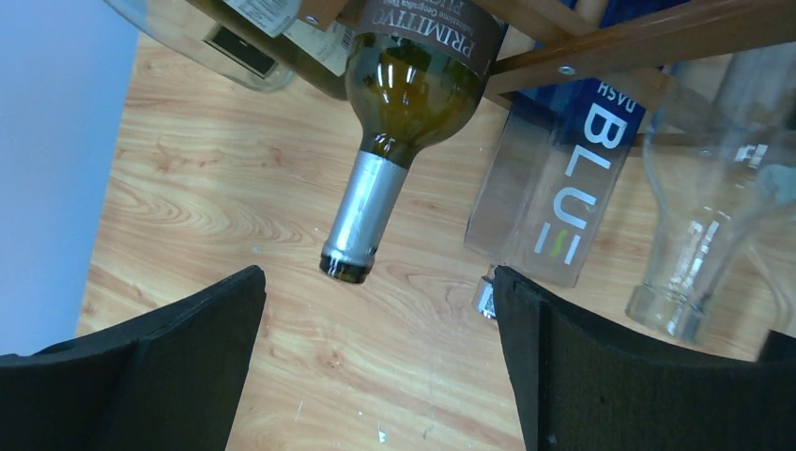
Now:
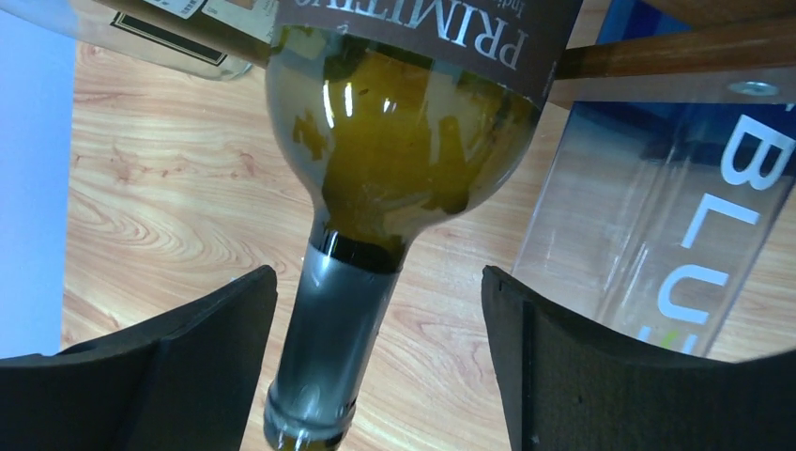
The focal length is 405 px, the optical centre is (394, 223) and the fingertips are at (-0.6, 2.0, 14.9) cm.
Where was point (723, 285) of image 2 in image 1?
[593, 205]
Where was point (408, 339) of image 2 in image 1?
[397, 288]
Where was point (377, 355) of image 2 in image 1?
[373, 302]
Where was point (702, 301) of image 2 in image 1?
[581, 213]
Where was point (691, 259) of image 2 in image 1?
[572, 184]
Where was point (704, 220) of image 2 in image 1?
[577, 160]
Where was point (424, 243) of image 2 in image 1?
[412, 213]
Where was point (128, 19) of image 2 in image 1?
[216, 38]
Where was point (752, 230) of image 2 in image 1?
[607, 173]
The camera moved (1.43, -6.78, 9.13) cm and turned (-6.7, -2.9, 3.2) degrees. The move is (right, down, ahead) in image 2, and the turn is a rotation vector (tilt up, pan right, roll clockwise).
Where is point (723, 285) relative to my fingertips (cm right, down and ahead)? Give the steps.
Match in image 1: (593, 205)
Lens distortion: small
Without the rotation = (593, 205) rotated by (6.7, 2.9, -3.2) degrees = (619, 144)
Shift in y = 144 - 285 = -141 px
Pixels from centre = 144 - 223 = -79 px
Depth = (focal length * move down - pixels from centre * move ahead) / shift = (405 * (-6.78) - (-79) * 9.13) / (-141) = (-2745.9 - (-721.27)) / (-141) = -2024.63 / (-141) = 14.4 cm
Right of the camera ≈ 11.9 cm
Down from the camera ≈ 2.2 cm
Offset = (right, down, depth) - fingertips = (11.9, 2.2, 14.4) - (-0.6, 2.0, 14.9) = (12.5, 0.2, -0.5) cm
Between the fingers? no
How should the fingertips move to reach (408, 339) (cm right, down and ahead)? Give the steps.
Match in image 1: (397, 288)
Lens distortion: small
Without the rotation = (397, 288) rotated by (6.7, 2.9, -3.2) degrees = (420, 239)
Shift in y = 239 - 339 = -100 px
Pixels from centre = 239 - 223 = 16 px
Depth = (focal length * move down - pixels from centre * move ahead) / shift = (405 * (-6.78) - 16 * 9.13) / (-100) = (-2745.9 - 146.08) / (-100) = -2891.98 / (-100) = 28.9 cm
Right of the camera = (x - centre x) * depth / focal length = (408 - 394) * 28.9 / 405 = 1.0 cm
Down from the camera = (y - centre y) * depth / focal length = (339 - 223) * 28.9 / 405 = 8.3 cm
Offset = (right, down, depth) - fingertips = (1.0, 8.3, 28.9) - (-0.6, 2.0, 14.9) = (1.6, 6.3, 14.0) cm
Between the fingers? no
